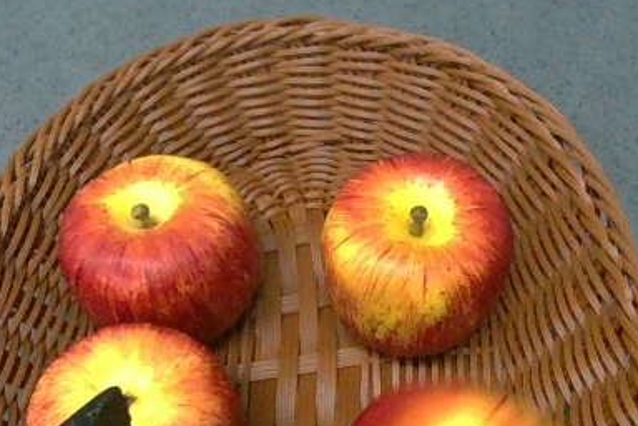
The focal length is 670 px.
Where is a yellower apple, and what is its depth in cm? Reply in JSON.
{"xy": [416, 247], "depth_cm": 22.5}
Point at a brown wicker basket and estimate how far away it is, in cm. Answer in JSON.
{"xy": [291, 102], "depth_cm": 32.3}
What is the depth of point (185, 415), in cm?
19.1
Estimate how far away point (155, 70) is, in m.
0.297
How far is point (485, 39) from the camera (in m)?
0.416
